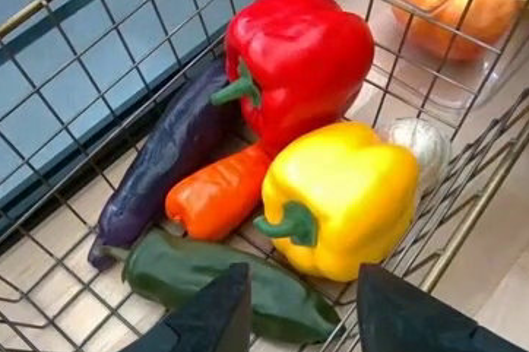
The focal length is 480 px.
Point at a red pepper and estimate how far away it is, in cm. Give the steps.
Pixel: (300, 43)
Edge pixels: (236, 16), (345, 111)
Apparent size = sqrt((345 - 236)^2 + (111 - 16)^2) = 145 px
Physical size ≈ 8.0 cm
Distance = focal length * physical size / apparent size = 480 * 8.0 / 145 = 26.5 cm
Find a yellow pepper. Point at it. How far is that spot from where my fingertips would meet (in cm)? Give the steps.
Where the fingertips would meet: pixel (300, 291), depth ≈ 11.0 cm
Yellow pepper: pixel (342, 177), depth ≈ 23.2 cm
Ahead = object depth - fingertip depth = 23.2 - 11.0 = 12.2 cm
Right of the fingertips ≈ 3.2 cm
Down from the fingertips ≈ -3.4 cm
Straight-line distance = sqrt(ahead^2 + right^2 + down^2) = sqrt(12.2^2 + 3.2^2 + (-3.4)^2) = 13.1 cm
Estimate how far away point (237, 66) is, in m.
0.270
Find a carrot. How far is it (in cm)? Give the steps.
Pixel: (212, 202)
Edge pixels: (184, 226), (265, 153)
Apparent size = sqrt((265 - 184)^2 + (226 - 153)^2) = 109 px
Physical size ≈ 6.3 cm
Distance = focal length * physical size / apparent size = 480 * 6.3 / 109 = 27.7 cm
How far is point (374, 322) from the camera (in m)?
0.093
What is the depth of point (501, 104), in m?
0.337
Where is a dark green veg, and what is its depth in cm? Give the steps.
Pixel: (173, 263)
Edge pixels: (127, 256), (338, 319)
Apparent size = sqrt((338 - 127)^2 + (319 - 256)^2) = 220 px
Physical size ≈ 12.0 cm
Distance = focal length * physical size / apparent size = 480 * 12.0 / 220 = 26.2 cm
